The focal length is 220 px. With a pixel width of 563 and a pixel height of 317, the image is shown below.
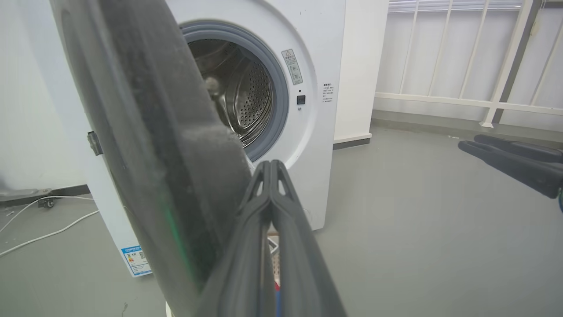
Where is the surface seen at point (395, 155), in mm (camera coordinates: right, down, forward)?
(696, 14, 1280)

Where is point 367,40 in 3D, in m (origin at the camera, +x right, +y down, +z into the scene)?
(0.472, -0.603, 1.135)

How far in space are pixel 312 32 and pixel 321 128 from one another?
23.0 centimetres

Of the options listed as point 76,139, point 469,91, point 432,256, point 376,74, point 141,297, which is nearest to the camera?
point 76,139

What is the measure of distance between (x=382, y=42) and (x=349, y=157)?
660 mm

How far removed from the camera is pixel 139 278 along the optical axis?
62.6 cm

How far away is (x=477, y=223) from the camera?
0.78 m

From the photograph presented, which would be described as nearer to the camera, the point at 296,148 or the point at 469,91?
the point at 296,148

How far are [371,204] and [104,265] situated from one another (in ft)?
3.24

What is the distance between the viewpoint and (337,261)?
0.67 meters

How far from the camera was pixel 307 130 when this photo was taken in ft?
1.90

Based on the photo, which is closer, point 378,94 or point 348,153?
point 348,153

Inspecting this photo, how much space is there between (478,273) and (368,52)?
107.6 cm

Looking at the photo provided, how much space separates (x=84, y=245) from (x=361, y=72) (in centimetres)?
148.2

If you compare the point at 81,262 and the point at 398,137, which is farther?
the point at 398,137

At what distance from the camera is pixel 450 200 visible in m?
0.90

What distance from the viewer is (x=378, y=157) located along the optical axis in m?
1.26

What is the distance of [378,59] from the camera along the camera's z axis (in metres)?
1.20

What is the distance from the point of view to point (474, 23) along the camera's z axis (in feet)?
4.23

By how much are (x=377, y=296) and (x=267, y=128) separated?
0.54 meters

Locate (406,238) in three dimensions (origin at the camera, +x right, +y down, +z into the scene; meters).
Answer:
(0.441, 0.297, 0.735)

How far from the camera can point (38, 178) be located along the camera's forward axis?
92.6 cm

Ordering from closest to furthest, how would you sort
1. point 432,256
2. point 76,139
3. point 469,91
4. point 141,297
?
point 76,139
point 141,297
point 432,256
point 469,91
